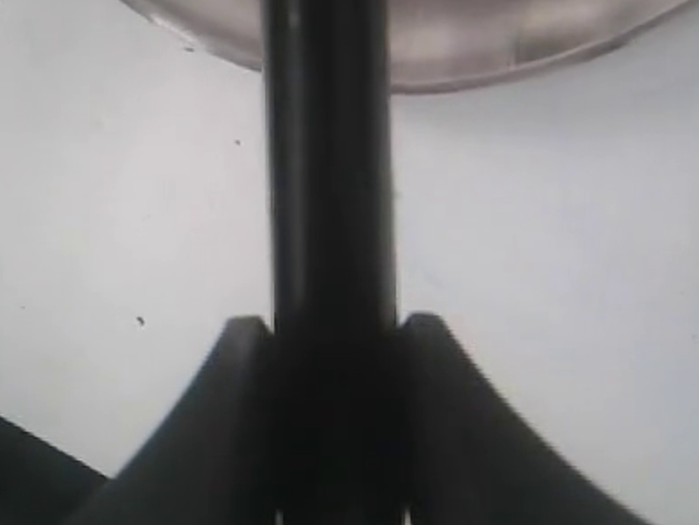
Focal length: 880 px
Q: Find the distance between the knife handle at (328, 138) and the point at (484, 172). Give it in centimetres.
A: Approximately 16.0cm.
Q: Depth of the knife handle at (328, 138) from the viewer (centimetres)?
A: Approximately 10.0cm.
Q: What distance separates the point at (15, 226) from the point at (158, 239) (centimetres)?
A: Approximately 5.7cm.
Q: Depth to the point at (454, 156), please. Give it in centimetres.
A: Approximately 25.4cm.
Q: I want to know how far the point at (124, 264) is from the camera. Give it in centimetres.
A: Approximately 30.3cm.
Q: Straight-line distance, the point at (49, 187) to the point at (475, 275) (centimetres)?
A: Approximately 14.7cm.
